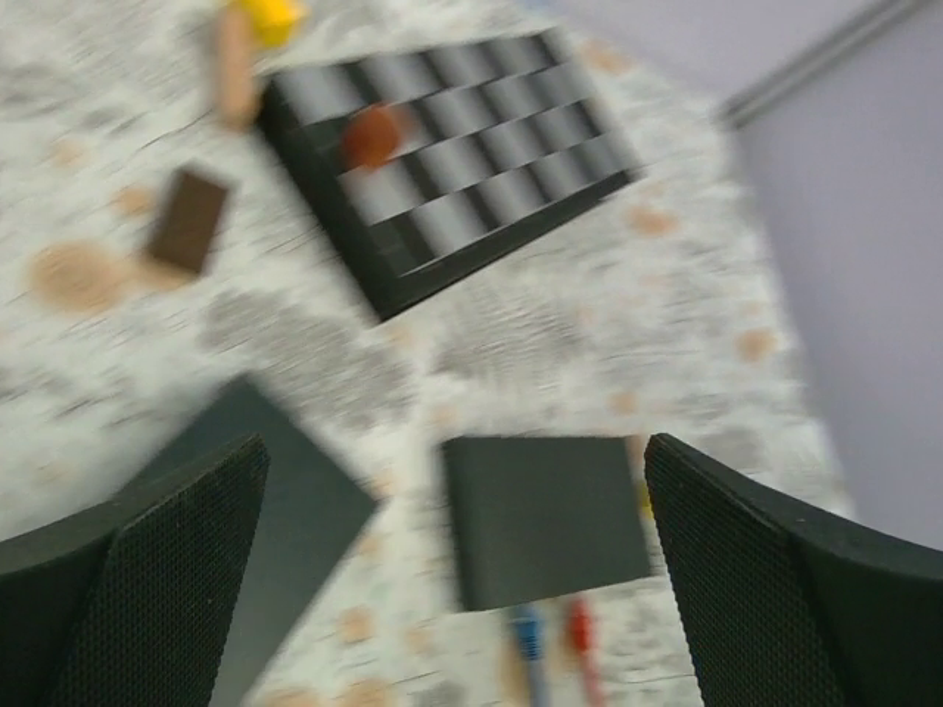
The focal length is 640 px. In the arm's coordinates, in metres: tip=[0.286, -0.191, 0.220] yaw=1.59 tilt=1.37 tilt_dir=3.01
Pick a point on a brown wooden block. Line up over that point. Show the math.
Brown wooden block: pixel (181, 242)
Where the gripper would land: (206, 550)
Error right in the picture ≈ -0.044 m
Error up in the picture ≈ 0.147 m
Picture right, in the arm's axes = (cos(yaw), sin(yaw)) = (cos(1.59), sin(1.59)) = (-0.019, 1.000)
Picture up, in the arm's axes = (-sin(yaw), cos(yaw)) = (-1.000, -0.019)
Move = error right × picture right + error up × picture up = -0.044 × (-0.019, 1.000) + 0.147 × (-1.000, -0.019) = (-0.146, -0.047) m
Target = tip + move = (0.286, -0.191) + (-0.146, -0.047) = (0.140, -0.238) m
Length of the move = √((-0.146)² + (-0.047)²) = 0.153 m
Already lined up (within 0.02 m)? 0.153 ≥ 0.02, so no
